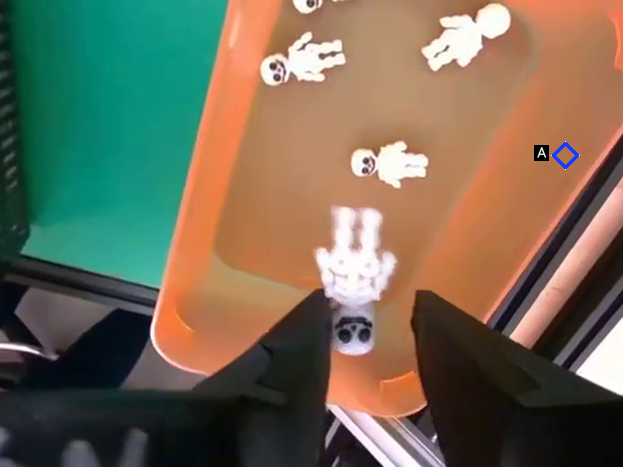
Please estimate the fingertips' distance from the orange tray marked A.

About 0.101 m.

